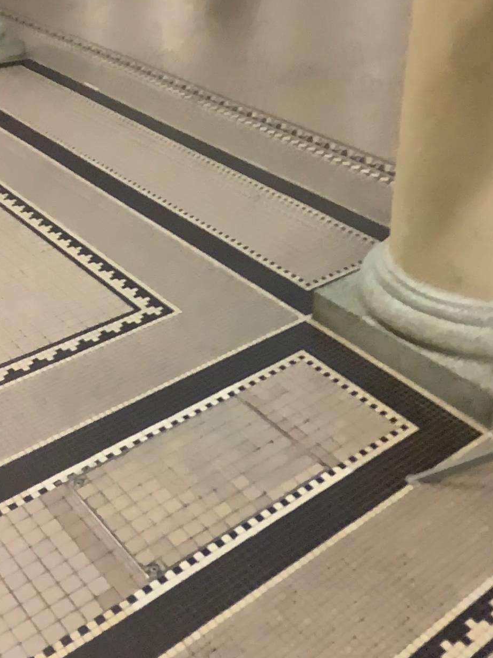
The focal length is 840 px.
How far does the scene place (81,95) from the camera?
15.8ft

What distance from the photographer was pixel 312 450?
228 cm

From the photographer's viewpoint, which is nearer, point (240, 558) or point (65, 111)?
point (240, 558)

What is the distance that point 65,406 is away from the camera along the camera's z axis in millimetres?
2444

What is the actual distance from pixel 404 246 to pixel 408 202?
135 millimetres

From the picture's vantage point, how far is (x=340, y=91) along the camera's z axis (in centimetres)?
470

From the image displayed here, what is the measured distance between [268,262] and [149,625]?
5.24ft

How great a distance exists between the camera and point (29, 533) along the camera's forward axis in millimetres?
2035

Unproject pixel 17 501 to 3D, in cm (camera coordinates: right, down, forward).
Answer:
(-56, 42, 212)

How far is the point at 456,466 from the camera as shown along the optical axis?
220 cm

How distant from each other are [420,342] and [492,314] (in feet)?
0.73

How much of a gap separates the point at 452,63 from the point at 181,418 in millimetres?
1202

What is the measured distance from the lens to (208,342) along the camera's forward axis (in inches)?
106

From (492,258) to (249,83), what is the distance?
289 cm

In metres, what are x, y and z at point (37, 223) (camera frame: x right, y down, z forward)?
(-0.85, -0.43, 3.43)

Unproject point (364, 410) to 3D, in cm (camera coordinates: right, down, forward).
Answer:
(33, 23, 241)

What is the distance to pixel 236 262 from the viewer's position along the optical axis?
313cm

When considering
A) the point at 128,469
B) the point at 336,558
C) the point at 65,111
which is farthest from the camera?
the point at 65,111

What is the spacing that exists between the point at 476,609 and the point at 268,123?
3089 mm

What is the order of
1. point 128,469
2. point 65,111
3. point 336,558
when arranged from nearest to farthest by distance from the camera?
point 336,558
point 128,469
point 65,111

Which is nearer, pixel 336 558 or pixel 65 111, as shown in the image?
pixel 336 558

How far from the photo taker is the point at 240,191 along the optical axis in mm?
3702
